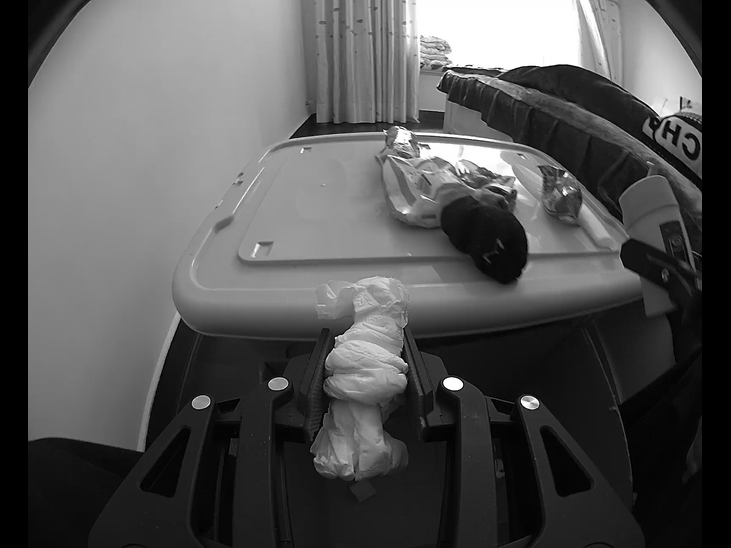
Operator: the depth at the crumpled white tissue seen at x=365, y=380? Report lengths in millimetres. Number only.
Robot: 81
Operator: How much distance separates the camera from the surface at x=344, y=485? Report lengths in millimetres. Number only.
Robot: 339
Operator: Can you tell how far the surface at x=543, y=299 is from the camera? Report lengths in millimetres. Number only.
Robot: 192
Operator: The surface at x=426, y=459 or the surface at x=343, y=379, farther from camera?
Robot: surface at x=426, y=459
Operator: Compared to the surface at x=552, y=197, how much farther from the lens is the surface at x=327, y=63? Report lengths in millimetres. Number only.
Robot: 1161
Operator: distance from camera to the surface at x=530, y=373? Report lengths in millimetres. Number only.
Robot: 325
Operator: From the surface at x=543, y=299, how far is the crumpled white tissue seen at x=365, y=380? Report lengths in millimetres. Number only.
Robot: 193
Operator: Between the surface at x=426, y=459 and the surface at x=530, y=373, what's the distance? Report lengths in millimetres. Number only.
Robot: 233
